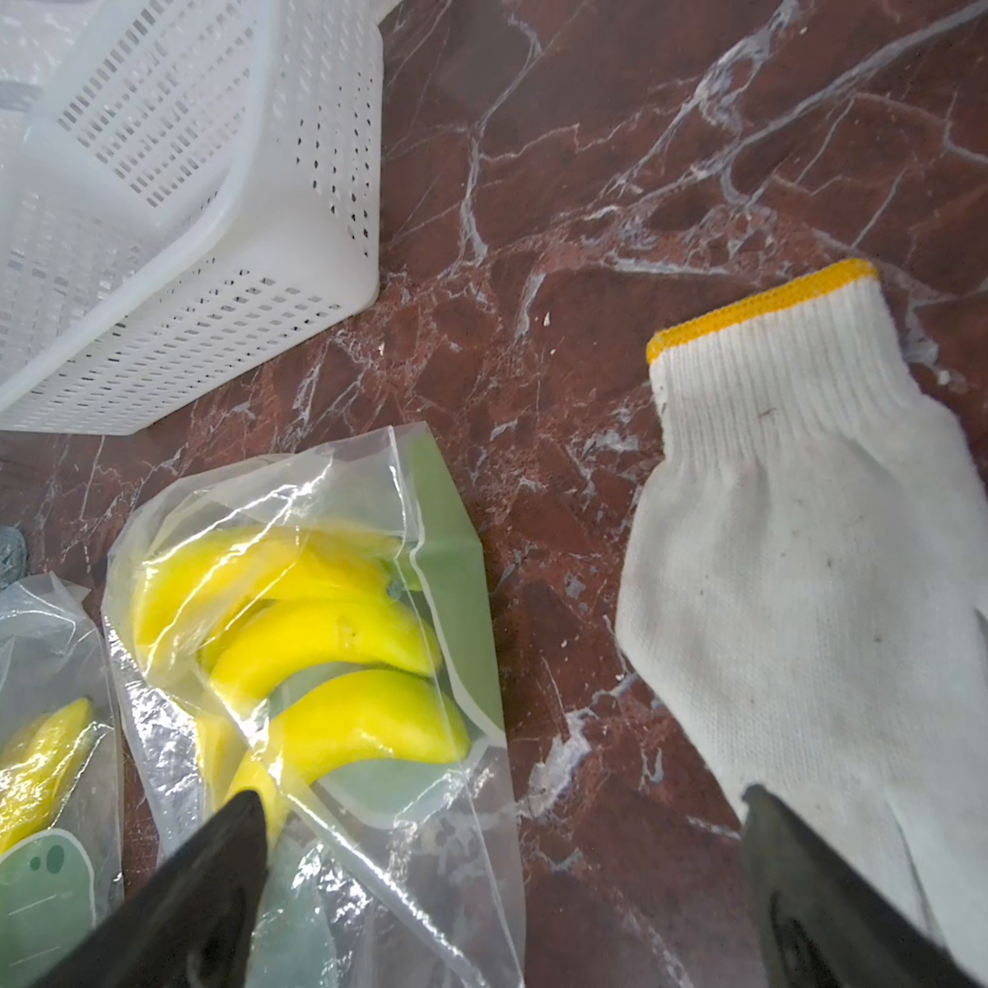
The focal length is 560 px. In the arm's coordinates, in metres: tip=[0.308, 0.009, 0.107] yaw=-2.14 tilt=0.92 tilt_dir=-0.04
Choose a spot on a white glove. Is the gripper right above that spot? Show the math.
White glove: at (833, 632)
Spot straight below the gripper: (680, 753)
Gap right in the picture ≈ 0.048 m
Gap up in the picture ≈ 0.033 m
Picture right, in the arm's axes = (cos(yaw), sin(yaw)) = (cos(-2.14), sin(-2.14)) = (-0.539, -0.842)
Picture up, in the arm's axes = (-sin(yaw), cos(yaw)) = (0.842, -0.539)
Move = gap right × picture right + gap up × picture up = 0.048 × (-0.539, -0.842) + 0.033 × (0.842, -0.539) = (0.002, -0.058) m
New position = tip + move = (0.308, 0.009) + (0.002, -0.058) = (0.310, -0.049) m
Length of the move = √(0.002² + (-0.058)²) = 0.058 m
Lined up (within 0.02 m)? 0.058 ≥ 0.02, so no
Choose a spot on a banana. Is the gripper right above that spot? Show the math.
Banana: at (295, 636)
Spot straight below the gripper: (680, 753)
Gap right in the picture ≈ -0.146 m
Gap up in the picture ≈ 0.036 m
Picture right, in the arm's axes = (cos(yaw), sin(yaw)) = (cos(-2.14), sin(-2.14)) = (-0.539, -0.842)
Picture up, in the arm's axes = (-sin(yaw), cos(yaw)) = (0.842, -0.539)
Move = gap right × picture right + gap up × picture up = -0.146 × (-0.539, -0.842) + 0.036 × (0.842, -0.539) = (0.109, 0.104) m
New position = tip + move = (0.308, 0.009) + (0.109, 0.104) = (0.417, 0.113) m
Length of the move = √(0.109² + 0.104²) = 0.151 m
Lined up (within 0.02 m)? 0.151 ≥ 0.02, so no
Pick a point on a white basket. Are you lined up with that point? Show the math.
White basket: at (180, 244)
Spot straight below the gripper: (680, 753)
Gap right in the picture ≈ -0.144 m
Gap up in the picture ≈ 0.169 m
Picture right, in the arm's axes = (cos(yaw), sin(yaw)) = (cos(-2.14), sin(-2.14)) = (-0.539, -0.842)
Picture up, in the arm's axes = (-sin(yaw), cos(yaw)) = (0.842, -0.539)
Move = gap right × picture right + gap up × picture up = -0.144 × (-0.539, -0.842) + 0.169 × (0.842, -0.539) = (0.220, 0.030) m
New position = tip + move = (0.308, 0.009) + (0.220, 0.030) = (0.528, 0.039) m
Length of the move = √(0.220² + 0.030²) = 0.222 m
Lined up (within 0.02 m)? 0.222 ≥ 0.02, so no
